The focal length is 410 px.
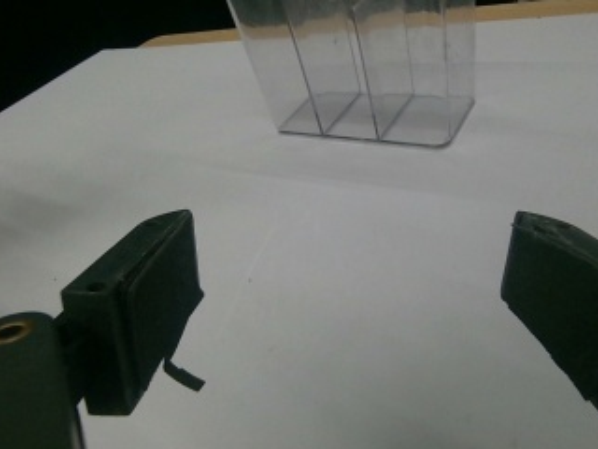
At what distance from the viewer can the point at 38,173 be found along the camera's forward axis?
370mm

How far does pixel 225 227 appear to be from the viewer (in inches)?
9.29

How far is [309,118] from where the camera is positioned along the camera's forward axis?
0.266 m

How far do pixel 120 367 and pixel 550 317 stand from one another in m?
0.084

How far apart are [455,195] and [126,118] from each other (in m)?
0.333

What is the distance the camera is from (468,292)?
0.525ft

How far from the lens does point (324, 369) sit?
0.156 metres

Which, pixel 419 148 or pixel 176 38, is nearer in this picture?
pixel 419 148

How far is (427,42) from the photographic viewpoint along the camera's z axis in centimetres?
18.7

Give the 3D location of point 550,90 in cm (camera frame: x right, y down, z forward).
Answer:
(15.4, -8.2, 24.0)

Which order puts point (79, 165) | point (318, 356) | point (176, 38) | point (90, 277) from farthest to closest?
1. point (176, 38)
2. point (79, 165)
3. point (318, 356)
4. point (90, 277)

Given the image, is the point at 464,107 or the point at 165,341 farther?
the point at 464,107

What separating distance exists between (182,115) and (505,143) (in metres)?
0.273

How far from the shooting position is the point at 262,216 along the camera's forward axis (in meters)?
0.234

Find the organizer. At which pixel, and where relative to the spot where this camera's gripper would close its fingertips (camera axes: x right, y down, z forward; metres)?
(363,75), offset (0.021, -0.087, 0.107)

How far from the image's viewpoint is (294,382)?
15.6 cm

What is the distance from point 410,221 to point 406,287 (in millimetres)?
39

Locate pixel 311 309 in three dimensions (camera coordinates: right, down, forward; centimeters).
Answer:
(0.6, 3.7, 17.8)
